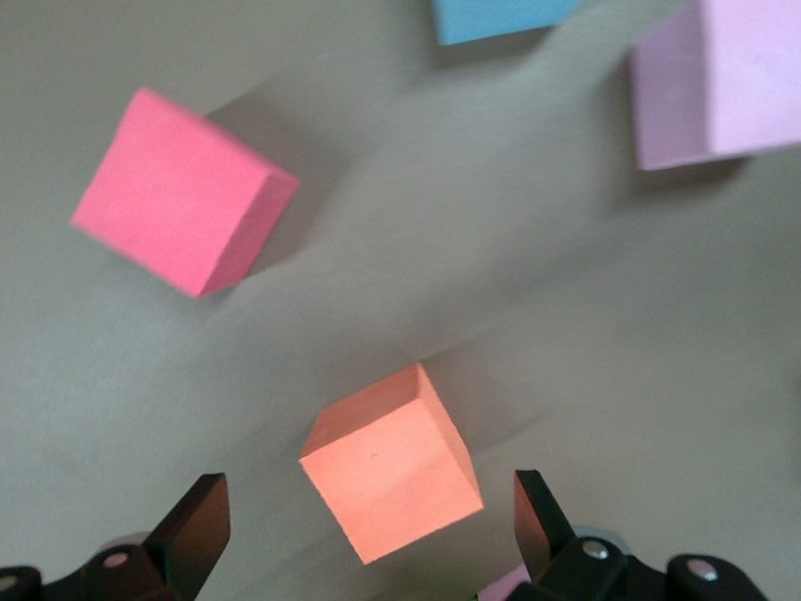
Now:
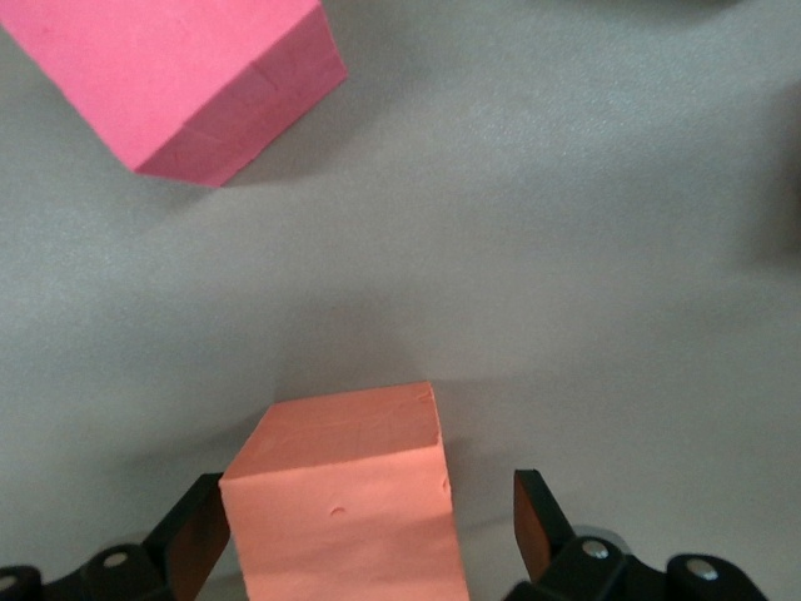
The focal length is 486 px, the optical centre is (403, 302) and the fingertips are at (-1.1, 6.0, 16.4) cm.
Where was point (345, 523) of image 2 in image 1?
[381, 461]
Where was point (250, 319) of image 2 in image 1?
[289, 357]
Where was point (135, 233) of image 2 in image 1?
[200, 325]
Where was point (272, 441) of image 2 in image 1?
[324, 429]
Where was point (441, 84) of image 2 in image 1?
[361, 165]
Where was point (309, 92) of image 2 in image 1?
[280, 205]
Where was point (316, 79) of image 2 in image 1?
[281, 198]
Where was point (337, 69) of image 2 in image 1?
[292, 184]
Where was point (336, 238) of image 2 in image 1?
[327, 287]
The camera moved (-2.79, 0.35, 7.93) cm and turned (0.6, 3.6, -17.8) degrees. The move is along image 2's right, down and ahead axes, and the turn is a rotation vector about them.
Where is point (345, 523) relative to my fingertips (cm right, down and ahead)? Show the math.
Same point in image 1: (381, 461)
Lens distortion: small
Corrected for the turn = (381, 461) rotated by (-0.6, -3.6, 17.8) degrees = (302, 449)
Disparity in y = 449 − 523 = -74 px
Pixels from centre = 449 − 302 = 147 px
Depth = (focal length × move down − pixels from centre × move ahead) ÷ disparity = (486 × 0.35 − 147 × 7.93) ÷ (-74) = (170.1 − 1165.71) ÷ (-74) = -995.61 ÷ (-74) = 13.5 cm
Right of the camera = (x − centre x) × depth ÷ focal length = (345 − 403) × 13.5 ÷ 486 = -1.6 cm
Down from the camera = (y − centre y) × depth ÷ focal length = (523 − 302) × 13.5 ÷ 486 = 6.1 cm
Offset = (right, down, depth) − fingertips = (-1.6, 6.1, 13.5) − (-1.1, 6.0, 16.4) = (-0.5, 0.1, -2.9) cm
Is that point where the fingertips would close? maybe
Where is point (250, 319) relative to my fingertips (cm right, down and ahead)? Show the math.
Same point in image 1: (289, 357)
Lens distortion: small
Corrected for the turn = (289, 357) rotated by (-0.6, -3.6, 17.8) degrees = (244, 320)
Disparity in x = 244 − 250 = -6 px, too small to triangulate
Depth ≈ 18.3 cm
Right of the camera = (x − centre x) × depth ÷ focal length = (250 − 403) × 18.3 ÷ 486 = -5.8 cm
Down from the camera = (y − centre y) × depth ÷ focal length = (319 − 302) × 18.3 ÷ 486 = 0.6 cm
Offset = (right, down, depth) − fingertips = (-5.8, 0.6, 18.3) − (-1.1, 6.0, 16.4) = (-4.7, -5.4, 1.9) cm
Is that point where the fingertips would close? no
